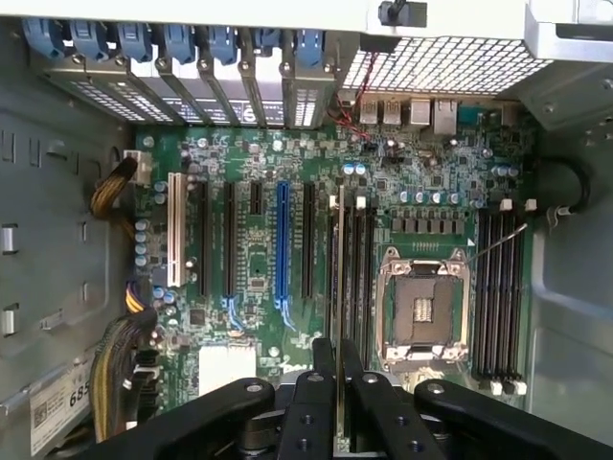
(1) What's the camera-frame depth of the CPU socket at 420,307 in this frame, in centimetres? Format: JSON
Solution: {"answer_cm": 30.8}
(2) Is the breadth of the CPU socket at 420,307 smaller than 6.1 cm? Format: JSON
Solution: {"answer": false}
